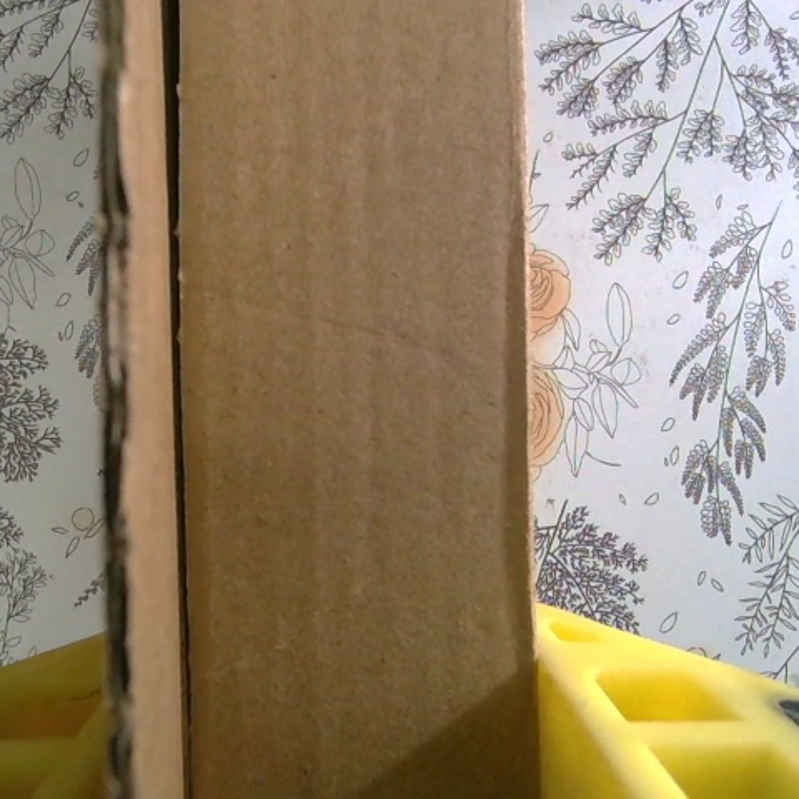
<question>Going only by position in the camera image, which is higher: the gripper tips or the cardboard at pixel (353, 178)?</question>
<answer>the cardboard at pixel (353, 178)</answer>
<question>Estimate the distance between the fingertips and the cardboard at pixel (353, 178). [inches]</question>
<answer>~2.5 inches</answer>
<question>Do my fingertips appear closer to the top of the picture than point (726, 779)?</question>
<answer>yes</answer>
